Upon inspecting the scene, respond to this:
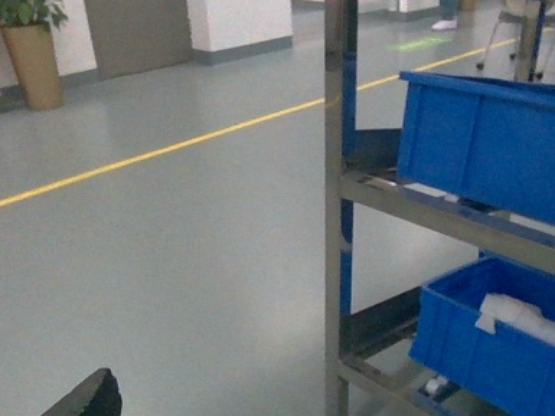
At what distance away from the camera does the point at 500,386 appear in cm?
102.5

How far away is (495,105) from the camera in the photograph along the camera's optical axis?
32.69 inches

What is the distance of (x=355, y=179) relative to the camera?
980mm

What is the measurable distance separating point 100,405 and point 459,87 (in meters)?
0.848

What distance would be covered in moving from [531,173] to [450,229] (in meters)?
0.137

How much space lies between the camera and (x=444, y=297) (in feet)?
3.548

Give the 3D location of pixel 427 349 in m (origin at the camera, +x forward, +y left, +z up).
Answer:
(1.130, -0.298, -0.282)

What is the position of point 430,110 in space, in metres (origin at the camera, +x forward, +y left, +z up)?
(0.912, -0.238, 0.152)

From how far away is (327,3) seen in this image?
898mm

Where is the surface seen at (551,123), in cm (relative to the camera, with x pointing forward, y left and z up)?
(77.5, -36.8, 11.4)

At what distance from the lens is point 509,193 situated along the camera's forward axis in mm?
835

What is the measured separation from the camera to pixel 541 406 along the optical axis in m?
0.972

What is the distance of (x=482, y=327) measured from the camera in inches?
40.23

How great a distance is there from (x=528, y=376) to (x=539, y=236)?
347mm

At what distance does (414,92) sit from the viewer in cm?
92.3

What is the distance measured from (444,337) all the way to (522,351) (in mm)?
157
